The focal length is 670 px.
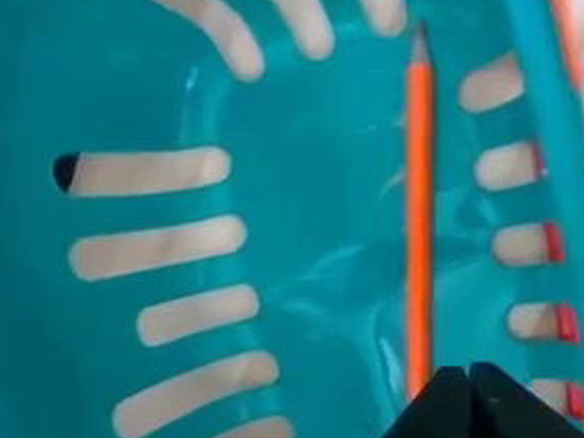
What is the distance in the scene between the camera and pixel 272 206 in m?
0.251

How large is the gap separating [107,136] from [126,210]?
25mm

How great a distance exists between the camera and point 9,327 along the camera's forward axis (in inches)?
8.07

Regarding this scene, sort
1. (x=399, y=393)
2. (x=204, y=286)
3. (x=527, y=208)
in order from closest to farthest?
1. (x=527, y=208)
2. (x=399, y=393)
3. (x=204, y=286)

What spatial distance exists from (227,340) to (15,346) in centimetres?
7.5

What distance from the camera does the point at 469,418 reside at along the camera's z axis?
8.0cm

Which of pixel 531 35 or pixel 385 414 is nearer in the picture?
pixel 531 35

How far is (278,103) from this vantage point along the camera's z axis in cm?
24.7

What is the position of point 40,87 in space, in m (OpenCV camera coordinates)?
(-0.075, -0.039, 0.223)

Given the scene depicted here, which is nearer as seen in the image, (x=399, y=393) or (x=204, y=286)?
(x=399, y=393)

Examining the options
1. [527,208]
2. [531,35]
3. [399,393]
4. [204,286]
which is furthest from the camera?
[204,286]

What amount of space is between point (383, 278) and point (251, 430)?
3.11 inches

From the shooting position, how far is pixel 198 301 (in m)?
0.254

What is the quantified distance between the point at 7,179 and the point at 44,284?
1.29 inches

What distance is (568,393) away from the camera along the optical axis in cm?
20.7

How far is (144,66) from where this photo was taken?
0.243 m

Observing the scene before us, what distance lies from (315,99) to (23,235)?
4.06 inches

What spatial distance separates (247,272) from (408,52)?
0.099 m

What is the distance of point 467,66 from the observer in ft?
0.709

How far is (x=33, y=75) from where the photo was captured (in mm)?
220

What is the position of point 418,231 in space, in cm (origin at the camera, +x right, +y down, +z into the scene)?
(4.4, 0.4, 22.7)

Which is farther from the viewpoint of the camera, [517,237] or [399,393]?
[399,393]

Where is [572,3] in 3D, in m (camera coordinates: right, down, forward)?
(0.088, -0.068, 0.203)
